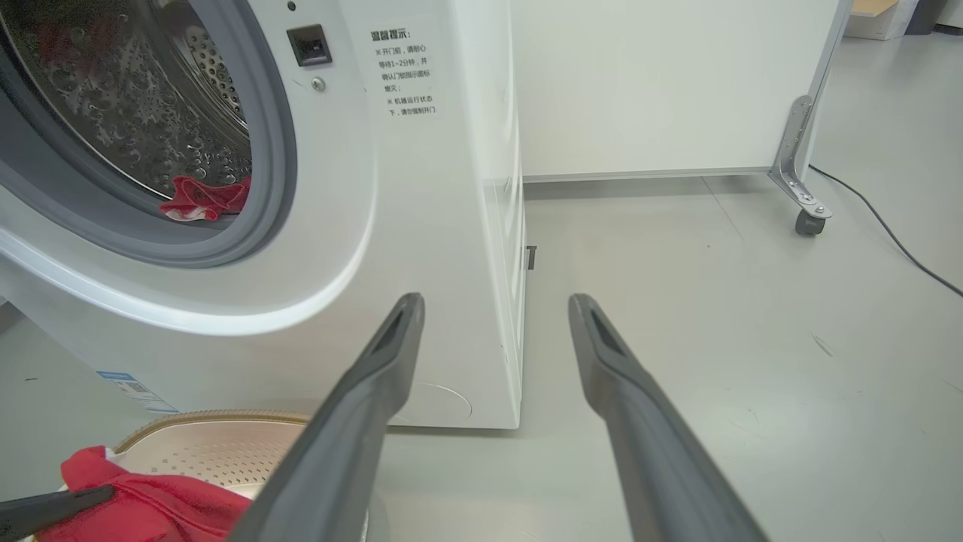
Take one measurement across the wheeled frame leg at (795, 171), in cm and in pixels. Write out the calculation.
Physical span ~ 23.6 cm
Endpoints: (788, 121), (806, 235)
Span in the image = sqrt((806 - 788)**2 + (235 - 121)**2) = 115 px
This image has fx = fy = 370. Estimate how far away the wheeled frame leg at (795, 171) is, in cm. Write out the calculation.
Distance = focal length * physical span / span in the image = 370 * 23.6 / 115 = 75.9 cm
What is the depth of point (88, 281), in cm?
37.1
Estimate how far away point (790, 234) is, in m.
0.724
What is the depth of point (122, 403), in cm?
59.8
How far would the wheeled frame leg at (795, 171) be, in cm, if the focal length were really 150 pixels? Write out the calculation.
Distance = focal length * physical span / span in the image = 150 * 23.6 / 115 = 30.8 cm
